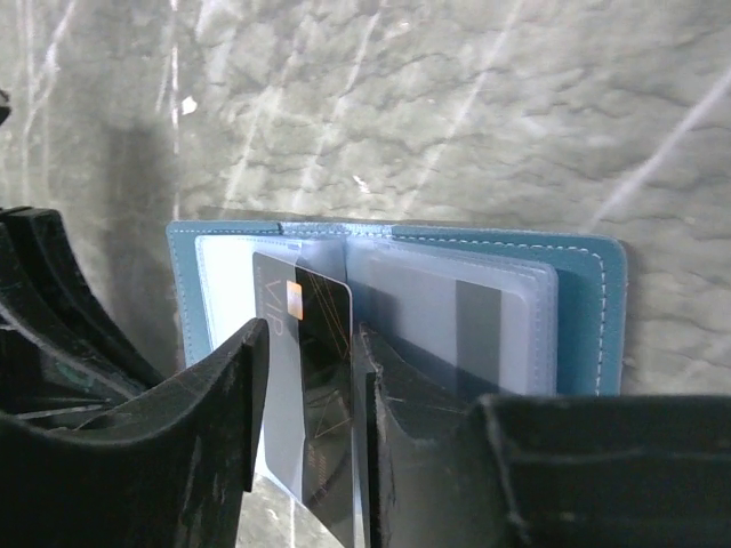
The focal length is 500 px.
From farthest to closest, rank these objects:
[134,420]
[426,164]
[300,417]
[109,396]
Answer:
[109,396] → [300,417] → [426,164] → [134,420]

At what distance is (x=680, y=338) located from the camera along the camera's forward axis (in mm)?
106

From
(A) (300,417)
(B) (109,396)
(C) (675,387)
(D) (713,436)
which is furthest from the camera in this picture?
(B) (109,396)

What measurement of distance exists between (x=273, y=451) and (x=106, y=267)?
15.5 centimetres

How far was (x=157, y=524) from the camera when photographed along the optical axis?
0.06 m

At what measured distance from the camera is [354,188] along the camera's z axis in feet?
0.48

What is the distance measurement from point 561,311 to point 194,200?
5.67 inches

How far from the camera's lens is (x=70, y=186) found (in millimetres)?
266

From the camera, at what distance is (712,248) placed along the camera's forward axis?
0.10 meters

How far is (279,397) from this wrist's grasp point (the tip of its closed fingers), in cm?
2.9

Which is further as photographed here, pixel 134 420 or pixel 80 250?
pixel 80 250

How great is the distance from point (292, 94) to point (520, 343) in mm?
99

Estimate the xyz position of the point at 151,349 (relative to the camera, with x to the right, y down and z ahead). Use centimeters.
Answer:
(-11.2, 4.0, 25.1)

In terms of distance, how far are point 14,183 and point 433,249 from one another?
322 millimetres

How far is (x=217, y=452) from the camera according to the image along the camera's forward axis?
8.4 cm

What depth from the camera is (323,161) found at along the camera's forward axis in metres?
0.15

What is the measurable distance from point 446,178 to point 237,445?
0.08 metres

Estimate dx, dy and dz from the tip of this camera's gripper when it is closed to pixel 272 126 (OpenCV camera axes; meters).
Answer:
(-0.014, -0.066, 0.012)

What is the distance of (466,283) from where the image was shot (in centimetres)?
12.3

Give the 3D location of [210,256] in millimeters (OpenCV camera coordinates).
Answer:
(-57, -6, 177)

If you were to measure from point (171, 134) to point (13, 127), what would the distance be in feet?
0.60

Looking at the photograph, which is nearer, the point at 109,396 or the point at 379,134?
the point at 379,134

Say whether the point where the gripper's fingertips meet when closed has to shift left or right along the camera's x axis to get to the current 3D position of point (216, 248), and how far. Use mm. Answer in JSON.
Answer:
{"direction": "left", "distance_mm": 36}

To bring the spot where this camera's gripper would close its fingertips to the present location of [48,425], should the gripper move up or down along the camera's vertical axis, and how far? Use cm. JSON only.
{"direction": "down", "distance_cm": 4.6}

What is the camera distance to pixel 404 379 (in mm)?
97

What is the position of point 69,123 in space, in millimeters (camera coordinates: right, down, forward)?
(-157, -79, 249)

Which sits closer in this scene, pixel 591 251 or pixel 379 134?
pixel 591 251
